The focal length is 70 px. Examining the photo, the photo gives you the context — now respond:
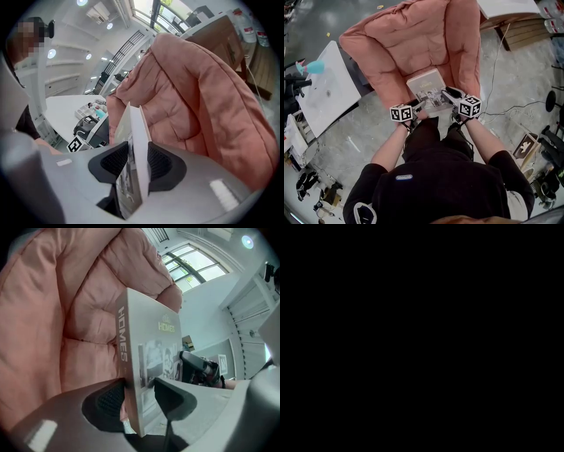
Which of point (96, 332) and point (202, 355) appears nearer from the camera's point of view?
point (96, 332)

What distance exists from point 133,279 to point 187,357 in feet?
1.128

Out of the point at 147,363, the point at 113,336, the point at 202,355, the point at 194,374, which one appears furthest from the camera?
the point at 202,355

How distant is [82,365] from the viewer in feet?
0.667

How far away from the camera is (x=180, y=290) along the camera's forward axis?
396 mm

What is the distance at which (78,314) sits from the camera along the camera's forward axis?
7.36 inches

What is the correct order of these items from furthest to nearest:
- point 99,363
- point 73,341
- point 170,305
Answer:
point 170,305, point 99,363, point 73,341

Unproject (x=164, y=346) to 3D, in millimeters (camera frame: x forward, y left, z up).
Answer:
(119, -42, -11)

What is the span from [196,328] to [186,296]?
1374 millimetres

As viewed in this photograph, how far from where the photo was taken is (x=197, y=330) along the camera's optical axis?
222.1 cm

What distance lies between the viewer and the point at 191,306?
7.634ft

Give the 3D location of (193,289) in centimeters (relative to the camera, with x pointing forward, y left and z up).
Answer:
(220.6, -218.1, 207.9)

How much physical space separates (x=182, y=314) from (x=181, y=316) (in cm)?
9.8

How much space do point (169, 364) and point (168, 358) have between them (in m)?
0.014

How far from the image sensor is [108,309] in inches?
10.79

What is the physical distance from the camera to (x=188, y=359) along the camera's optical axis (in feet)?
0.527

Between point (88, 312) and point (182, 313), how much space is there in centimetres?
313.5

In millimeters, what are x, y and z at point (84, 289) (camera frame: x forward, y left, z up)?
(169, 178, 163)

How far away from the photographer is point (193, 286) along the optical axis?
2.388 metres

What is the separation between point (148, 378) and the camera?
3.79 inches

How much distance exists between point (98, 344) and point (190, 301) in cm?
338.0

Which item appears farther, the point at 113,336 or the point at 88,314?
the point at 113,336
